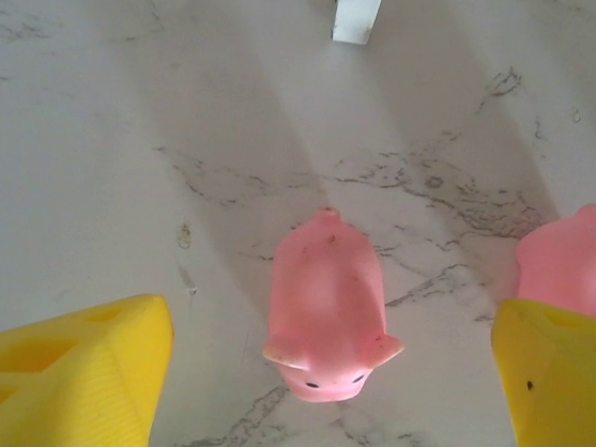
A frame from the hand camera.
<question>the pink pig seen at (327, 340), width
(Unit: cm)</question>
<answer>3.5cm</answer>
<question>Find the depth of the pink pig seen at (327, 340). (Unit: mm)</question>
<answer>97mm</answer>
